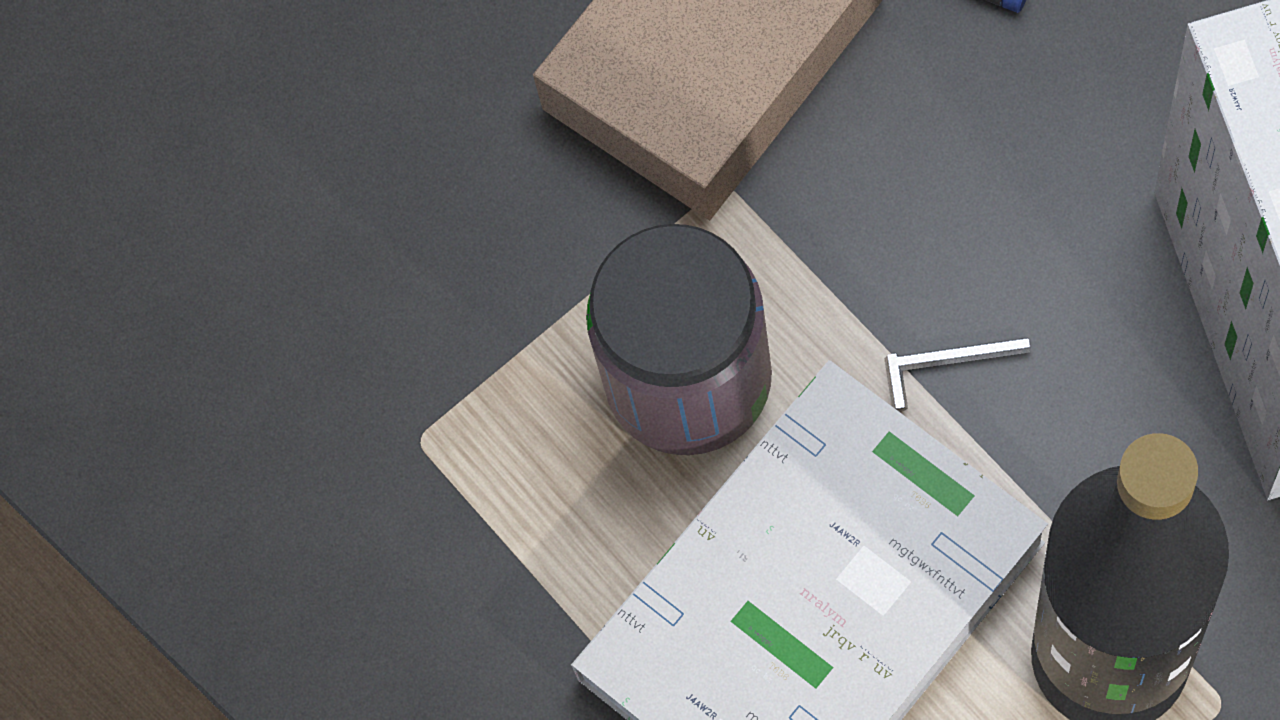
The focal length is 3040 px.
Compute the depth of the bottle at 1128,586 in camera coordinates.
A. 0.41 m B. 1.25 m C. 0.71 m
Answer: B
Camera distance of the hex key at 943,358?
A. 2.78 m B. 1.51 m
Answer: B
What's the camera depth reading for the spot at pixel 718,693?
A. 2.60 m B. 1.44 m
Answer: B
Estimate the distance between the camera and the jar at 680,339.
A. 0.65 m B. 1.41 m
Answer: B
Quick check: how far is the bottle at 1128,586 from the book at 817,575?
A. 0.23 m B. 0.43 m
Answer: A
